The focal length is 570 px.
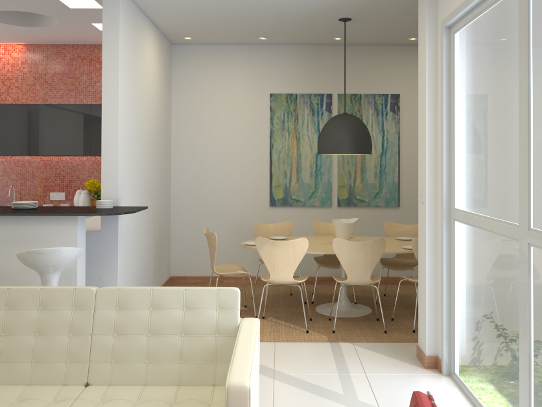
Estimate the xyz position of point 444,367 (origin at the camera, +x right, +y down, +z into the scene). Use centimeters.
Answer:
(132, 123, 445)

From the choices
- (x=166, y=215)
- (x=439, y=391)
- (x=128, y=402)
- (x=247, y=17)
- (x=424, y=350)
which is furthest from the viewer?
(x=166, y=215)

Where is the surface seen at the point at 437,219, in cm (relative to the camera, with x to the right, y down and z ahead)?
(132, 12, 453)

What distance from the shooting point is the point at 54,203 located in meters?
7.73

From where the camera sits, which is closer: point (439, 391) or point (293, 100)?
point (439, 391)

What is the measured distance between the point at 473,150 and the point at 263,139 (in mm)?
4078

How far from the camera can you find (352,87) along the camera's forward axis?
755 cm

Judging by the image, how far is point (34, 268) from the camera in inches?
163

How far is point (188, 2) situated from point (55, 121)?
9.07ft

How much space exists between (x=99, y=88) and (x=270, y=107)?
2.29 m

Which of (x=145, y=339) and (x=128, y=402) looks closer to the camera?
(x=128, y=402)

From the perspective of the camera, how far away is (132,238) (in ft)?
18.8

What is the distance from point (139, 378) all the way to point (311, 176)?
4.86 m

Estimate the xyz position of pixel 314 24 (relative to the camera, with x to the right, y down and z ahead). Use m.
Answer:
(0.50, -2.05, 6.42)

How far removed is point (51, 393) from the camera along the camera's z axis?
3005 mm

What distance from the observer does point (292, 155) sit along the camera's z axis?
7609 mm

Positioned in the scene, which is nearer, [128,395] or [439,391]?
[128,395]

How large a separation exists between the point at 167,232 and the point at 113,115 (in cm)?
263

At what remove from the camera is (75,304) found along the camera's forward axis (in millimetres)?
3185

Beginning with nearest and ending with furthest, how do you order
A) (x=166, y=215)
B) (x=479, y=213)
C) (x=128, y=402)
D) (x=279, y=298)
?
(x=128, y=402) < (x=479, y=213) < (x=279, y=298) < (x=166, y=215)

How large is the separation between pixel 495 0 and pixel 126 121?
11.2 ft

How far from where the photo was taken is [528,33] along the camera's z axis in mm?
2933

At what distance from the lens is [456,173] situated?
425 centimetres
